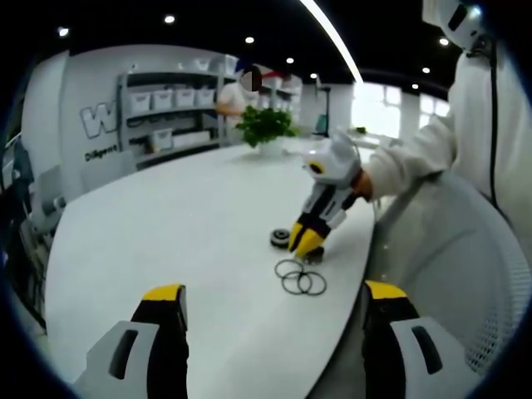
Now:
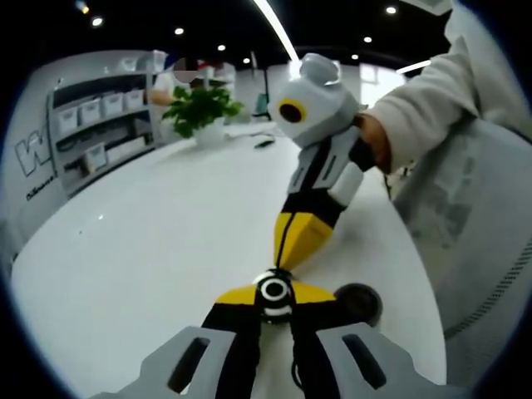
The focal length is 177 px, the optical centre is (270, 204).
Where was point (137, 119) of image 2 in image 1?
[205, 114]
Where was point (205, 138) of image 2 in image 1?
[266, 149]
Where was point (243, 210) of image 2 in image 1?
[280, 206]
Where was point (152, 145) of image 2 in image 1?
[216, 141]
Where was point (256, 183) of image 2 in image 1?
[294, 193]
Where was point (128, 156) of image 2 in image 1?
[193, 146]
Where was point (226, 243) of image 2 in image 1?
[267, 218]
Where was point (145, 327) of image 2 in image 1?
[217, 242]
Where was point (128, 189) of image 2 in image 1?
[204, 177]
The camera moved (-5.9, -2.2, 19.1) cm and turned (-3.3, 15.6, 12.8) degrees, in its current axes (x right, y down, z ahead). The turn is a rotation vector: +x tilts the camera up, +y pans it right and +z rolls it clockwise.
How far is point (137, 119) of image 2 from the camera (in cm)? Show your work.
Same point in image 1: (205, 114)
Lens distortion: too large to triangulate
Depth ≈ 192.0 cm
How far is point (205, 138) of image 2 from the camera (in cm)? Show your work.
Same point in image 1: (266, 149)
Lens distortion: too large to triangulate
Depth ≈ 70.4 cm
